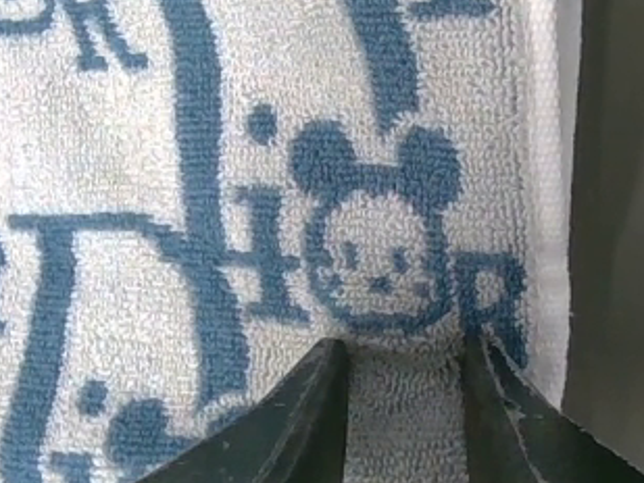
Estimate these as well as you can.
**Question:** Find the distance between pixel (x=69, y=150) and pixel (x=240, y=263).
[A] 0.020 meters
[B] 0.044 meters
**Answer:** B

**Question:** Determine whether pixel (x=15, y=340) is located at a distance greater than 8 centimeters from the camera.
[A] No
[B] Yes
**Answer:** B

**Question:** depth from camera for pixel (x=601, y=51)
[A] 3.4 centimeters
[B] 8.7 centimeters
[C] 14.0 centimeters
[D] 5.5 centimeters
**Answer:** C

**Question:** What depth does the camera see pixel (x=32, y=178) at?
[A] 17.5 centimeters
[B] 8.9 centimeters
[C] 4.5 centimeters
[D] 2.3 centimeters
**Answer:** A

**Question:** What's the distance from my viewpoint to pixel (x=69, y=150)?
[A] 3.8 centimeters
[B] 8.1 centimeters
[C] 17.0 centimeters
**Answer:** C

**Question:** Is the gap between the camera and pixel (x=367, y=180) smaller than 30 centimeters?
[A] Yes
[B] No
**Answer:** A

